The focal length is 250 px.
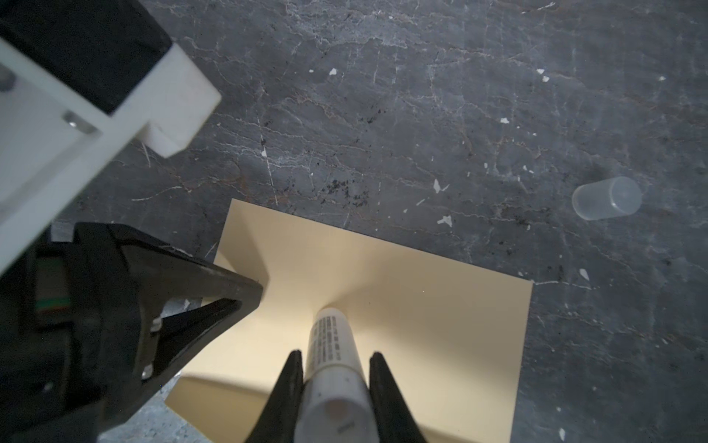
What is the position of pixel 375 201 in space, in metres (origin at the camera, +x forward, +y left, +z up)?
(0.178, -0.026, 0.014)

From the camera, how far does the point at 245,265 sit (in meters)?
0.166

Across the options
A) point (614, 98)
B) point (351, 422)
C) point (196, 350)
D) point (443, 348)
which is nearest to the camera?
point (351, 422)

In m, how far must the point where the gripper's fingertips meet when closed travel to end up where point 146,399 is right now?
0.086

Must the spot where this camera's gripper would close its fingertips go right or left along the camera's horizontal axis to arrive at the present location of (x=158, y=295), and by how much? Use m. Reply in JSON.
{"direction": "left", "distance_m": 0.070}

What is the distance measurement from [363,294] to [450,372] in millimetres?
77

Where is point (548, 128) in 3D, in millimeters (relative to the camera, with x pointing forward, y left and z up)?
(196, -166, 69)

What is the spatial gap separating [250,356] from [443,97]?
0.222 m

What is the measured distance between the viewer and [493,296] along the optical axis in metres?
0.177

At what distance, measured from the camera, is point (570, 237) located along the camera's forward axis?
0.613 ft

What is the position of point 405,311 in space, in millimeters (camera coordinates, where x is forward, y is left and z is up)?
(171, -46, -58)

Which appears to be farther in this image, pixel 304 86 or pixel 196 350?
pixel 304 86

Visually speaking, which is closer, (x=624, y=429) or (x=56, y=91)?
(x=56, y=91)

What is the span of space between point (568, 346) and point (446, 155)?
15.5cm

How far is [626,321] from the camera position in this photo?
18.3 centimetres

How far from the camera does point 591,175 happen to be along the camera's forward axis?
194 millimetres

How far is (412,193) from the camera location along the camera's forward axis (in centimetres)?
18.1

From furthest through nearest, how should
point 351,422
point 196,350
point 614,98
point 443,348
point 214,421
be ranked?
point 614,98
point 443,348
point 214,421
point 196,350
point 351,422

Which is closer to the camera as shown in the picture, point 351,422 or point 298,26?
point 351,422

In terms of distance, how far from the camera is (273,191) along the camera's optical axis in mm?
173

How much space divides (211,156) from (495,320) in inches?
8.91

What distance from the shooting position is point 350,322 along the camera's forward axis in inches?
6.58

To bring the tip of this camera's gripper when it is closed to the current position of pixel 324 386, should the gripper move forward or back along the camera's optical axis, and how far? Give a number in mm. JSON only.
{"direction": "back", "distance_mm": 21}

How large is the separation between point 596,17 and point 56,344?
376mm

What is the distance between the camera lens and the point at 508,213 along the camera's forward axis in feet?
0.607

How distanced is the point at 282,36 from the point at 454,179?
0.537ft

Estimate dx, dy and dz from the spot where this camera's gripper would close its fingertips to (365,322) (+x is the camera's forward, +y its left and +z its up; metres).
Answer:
(0.073, -0.019, -0.013)
